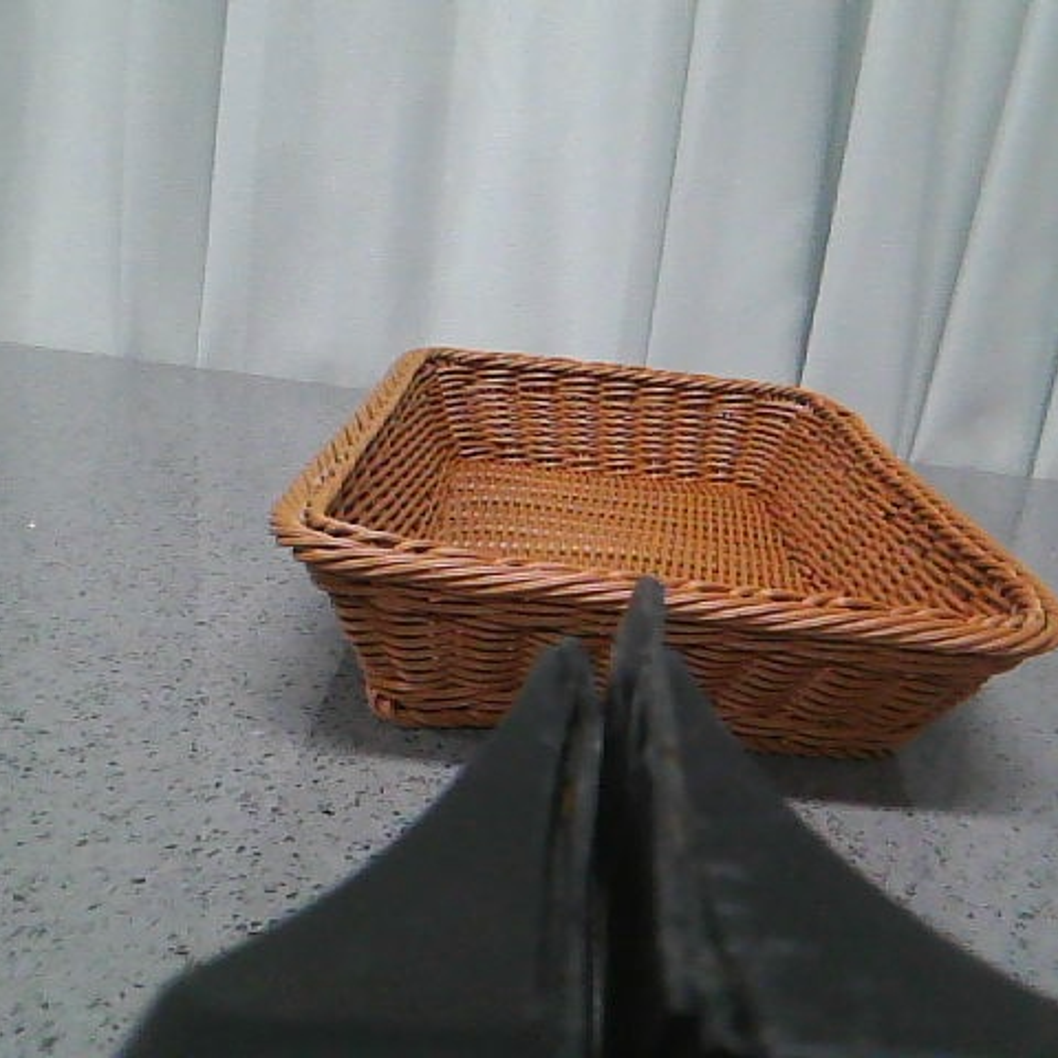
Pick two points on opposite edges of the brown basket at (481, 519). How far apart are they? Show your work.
True span ≈ 24.0 cm
Edge pixels: (273, 525), (1038, 582)
Span in pixels = √((1038 - 273)² + (582 - 525)²) = 767 px
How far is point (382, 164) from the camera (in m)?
0.74
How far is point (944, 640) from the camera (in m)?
0.31
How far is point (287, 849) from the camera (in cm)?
27.5
